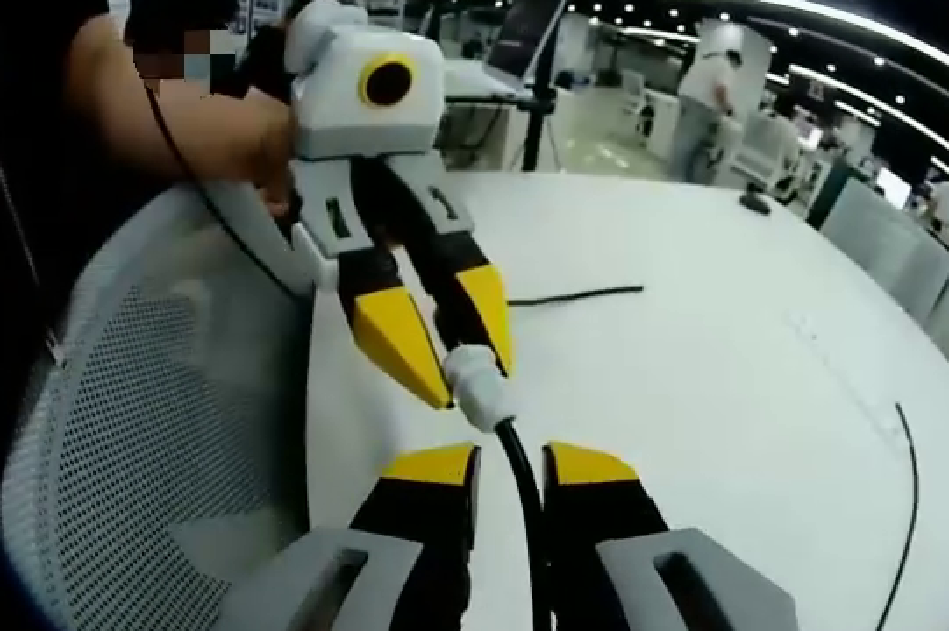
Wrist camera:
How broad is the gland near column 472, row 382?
2.0cm
